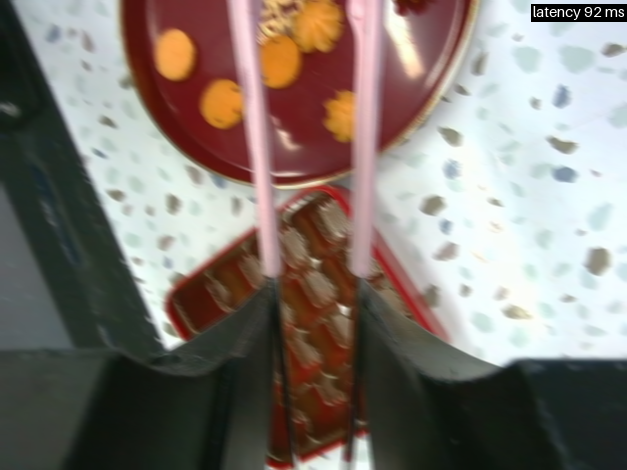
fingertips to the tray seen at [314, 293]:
0.192 m
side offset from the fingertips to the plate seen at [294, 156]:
0.023 m to the left
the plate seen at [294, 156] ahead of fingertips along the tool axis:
0.192 m
